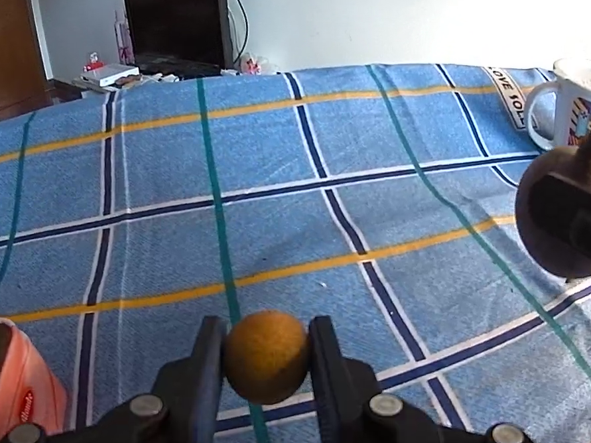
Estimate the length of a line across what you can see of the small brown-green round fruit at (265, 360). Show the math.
Real size ≈ 2.6 cm
Edges: (259, 311), (272, 403)
Apparent size = sqrt((272 - 259)^2 + (403 - 311)^2) = 93 px
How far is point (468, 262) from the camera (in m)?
0.215
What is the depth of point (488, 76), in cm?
35.3
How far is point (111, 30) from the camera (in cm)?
233.0
